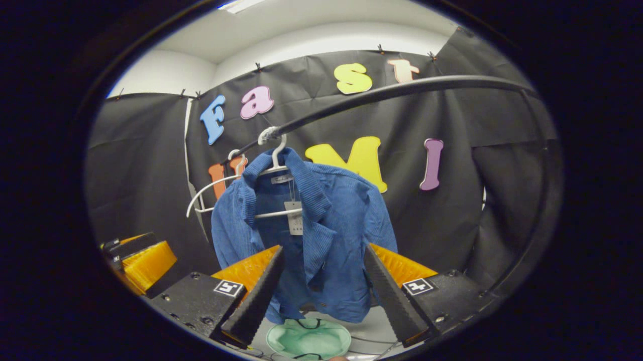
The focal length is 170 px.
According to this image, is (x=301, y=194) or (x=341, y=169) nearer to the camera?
(x=301, y=194)

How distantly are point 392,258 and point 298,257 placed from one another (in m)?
0.260

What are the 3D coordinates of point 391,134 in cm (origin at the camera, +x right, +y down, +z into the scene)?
(31.6, -26.5, 66.6)

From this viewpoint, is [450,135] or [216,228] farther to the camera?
[450,135]

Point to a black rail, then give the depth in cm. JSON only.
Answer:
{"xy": [402, 90], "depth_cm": 12.1}

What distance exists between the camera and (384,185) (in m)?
0.694

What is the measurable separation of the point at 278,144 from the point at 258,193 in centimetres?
49.0

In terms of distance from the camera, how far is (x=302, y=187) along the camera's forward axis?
0.248 metres

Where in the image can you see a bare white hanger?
[211,193]

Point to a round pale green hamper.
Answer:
(308,338)

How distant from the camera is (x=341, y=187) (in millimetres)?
286

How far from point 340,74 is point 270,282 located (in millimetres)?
960

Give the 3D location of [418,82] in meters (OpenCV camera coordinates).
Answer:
(0.093, -0.113, 0.106)

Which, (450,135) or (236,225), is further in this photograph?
(450,135)

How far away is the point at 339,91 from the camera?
683 millimetres

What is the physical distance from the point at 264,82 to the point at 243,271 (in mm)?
1007

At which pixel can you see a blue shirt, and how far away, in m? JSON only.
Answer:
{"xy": [321, 235], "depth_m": 0.259}

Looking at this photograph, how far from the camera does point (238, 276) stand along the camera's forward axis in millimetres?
83

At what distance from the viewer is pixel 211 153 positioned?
2.566 ft

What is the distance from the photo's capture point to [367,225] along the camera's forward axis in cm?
30.0

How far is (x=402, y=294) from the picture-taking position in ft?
0.204
